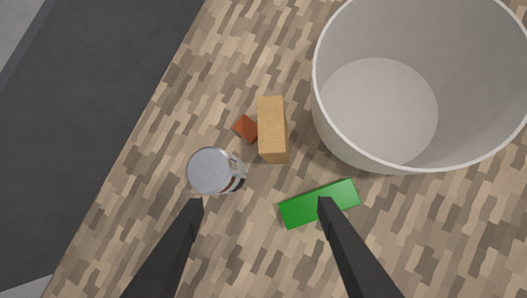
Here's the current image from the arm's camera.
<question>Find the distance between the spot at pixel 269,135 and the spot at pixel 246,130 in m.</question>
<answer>0.142</answer>
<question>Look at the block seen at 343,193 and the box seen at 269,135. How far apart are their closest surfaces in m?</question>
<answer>0.061</answer>
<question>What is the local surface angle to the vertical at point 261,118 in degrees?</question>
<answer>90</answer>
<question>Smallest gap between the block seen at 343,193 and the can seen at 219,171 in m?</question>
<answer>0.076</answer>
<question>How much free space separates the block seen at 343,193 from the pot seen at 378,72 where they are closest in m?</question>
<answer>0.018</answer>
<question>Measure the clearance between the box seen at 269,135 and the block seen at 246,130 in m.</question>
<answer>0.010</answer>
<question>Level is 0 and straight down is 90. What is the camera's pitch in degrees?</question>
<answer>78</answer>
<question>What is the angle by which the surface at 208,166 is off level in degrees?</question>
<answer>0</answer>
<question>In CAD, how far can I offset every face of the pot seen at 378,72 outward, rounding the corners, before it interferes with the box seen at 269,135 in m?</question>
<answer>0.040</answer>
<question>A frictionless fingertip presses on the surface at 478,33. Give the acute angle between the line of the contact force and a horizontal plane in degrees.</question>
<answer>1</answer>
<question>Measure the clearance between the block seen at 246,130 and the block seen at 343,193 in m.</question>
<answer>0.121</answer>
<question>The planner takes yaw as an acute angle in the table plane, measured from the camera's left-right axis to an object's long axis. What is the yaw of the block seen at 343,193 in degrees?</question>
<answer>20</answer>
